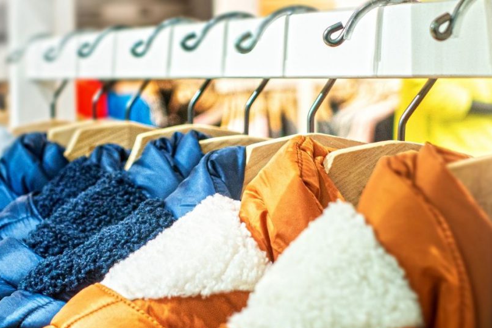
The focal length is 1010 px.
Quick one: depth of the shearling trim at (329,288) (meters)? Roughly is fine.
0.85 m

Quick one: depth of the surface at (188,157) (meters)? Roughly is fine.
1.21 m

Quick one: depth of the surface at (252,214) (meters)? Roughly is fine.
1.04 m

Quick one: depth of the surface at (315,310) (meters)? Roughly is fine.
0.85 m

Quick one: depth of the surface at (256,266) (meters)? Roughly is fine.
1.01 m

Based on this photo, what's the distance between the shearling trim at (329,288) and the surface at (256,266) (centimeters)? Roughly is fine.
17 cm

